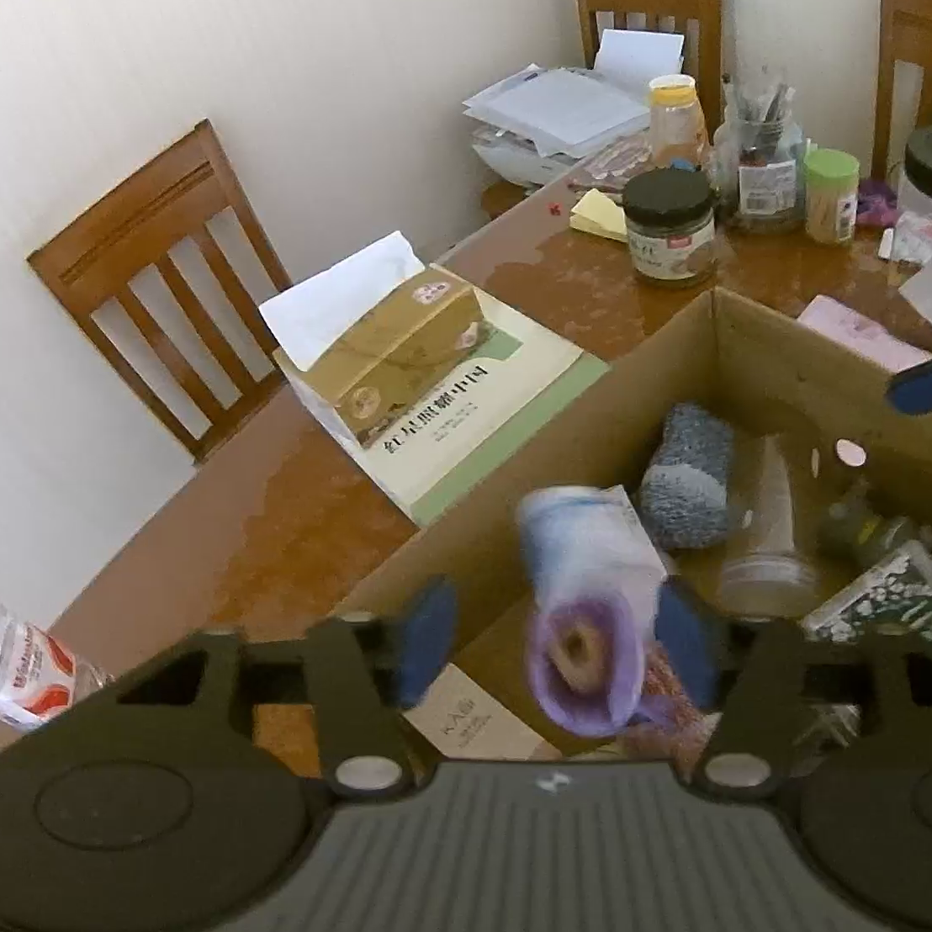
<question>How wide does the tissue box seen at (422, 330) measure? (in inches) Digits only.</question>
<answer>2.8</answer>
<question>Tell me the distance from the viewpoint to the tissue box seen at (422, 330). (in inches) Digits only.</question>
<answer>16.5</answer>
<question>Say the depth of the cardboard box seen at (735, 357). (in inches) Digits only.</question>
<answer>14.0</answer>
